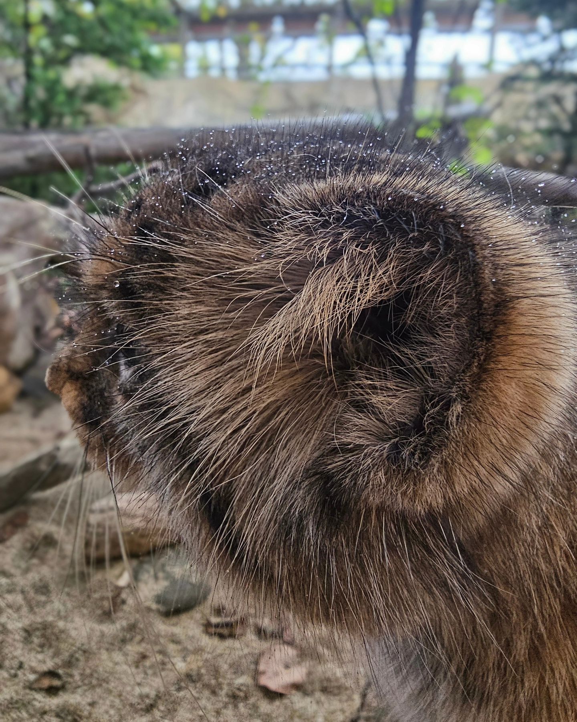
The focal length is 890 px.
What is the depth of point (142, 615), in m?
1.33
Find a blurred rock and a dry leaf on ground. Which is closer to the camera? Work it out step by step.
Blurred rock: at (124, 527), depth ≈ 137.4 cm
Dry leaf on ground: at (281, 669), depth ≈ 122.8 cm
Depths: 122.8 < 137.4
Answer: dry leaf on ground
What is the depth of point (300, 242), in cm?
101.8
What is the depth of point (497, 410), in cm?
96.9
